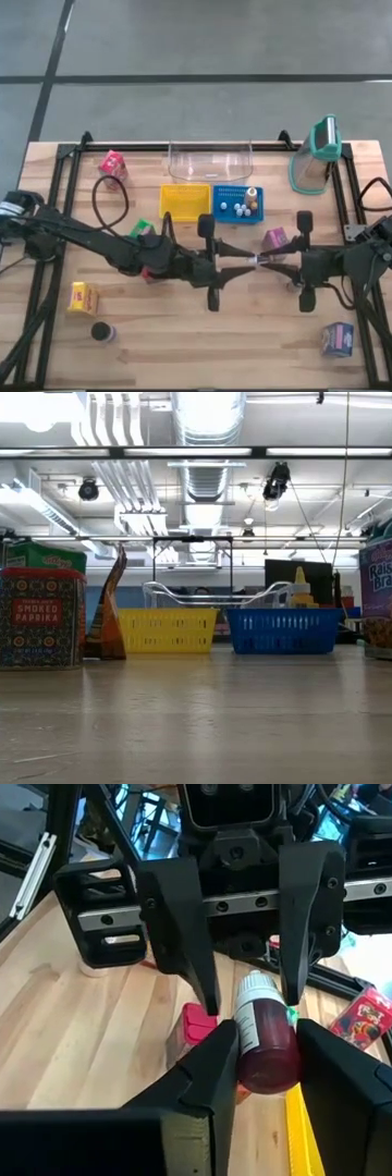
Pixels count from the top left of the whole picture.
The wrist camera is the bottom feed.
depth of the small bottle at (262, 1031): 3.8 inches
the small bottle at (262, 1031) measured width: 0.6 inches
